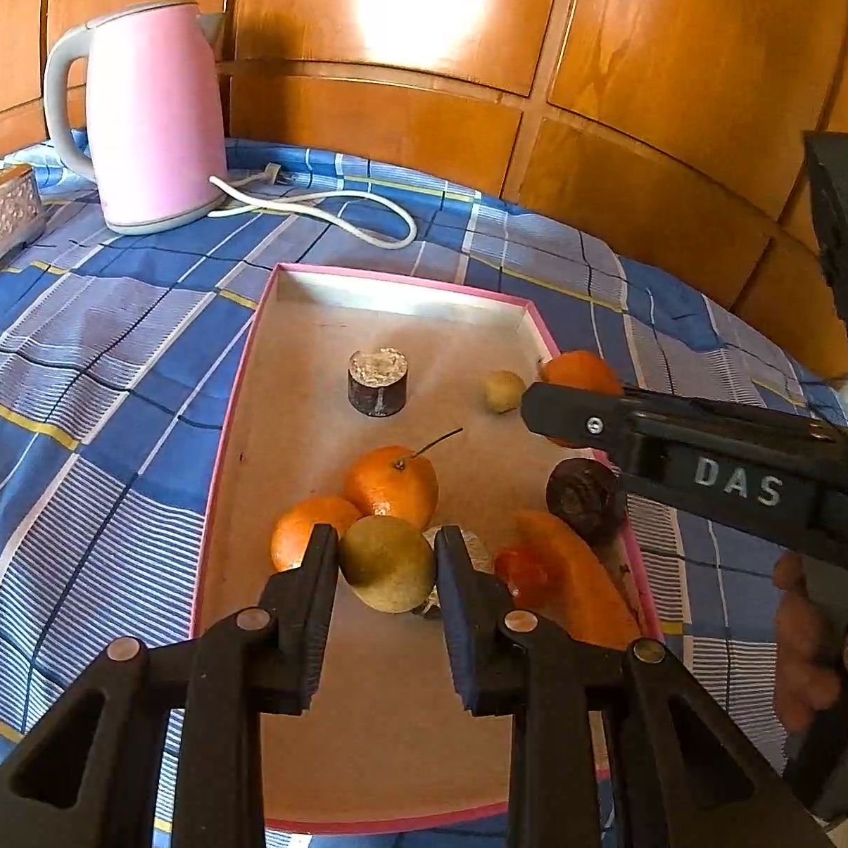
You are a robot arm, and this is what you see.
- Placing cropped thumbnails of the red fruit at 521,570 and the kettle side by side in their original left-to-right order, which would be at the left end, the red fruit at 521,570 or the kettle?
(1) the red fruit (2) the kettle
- (2)
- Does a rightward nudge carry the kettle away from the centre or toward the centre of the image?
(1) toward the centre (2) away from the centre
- (1)
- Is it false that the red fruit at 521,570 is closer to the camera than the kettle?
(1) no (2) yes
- (1)
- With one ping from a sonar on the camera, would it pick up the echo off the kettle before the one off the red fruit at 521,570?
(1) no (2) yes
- (1)
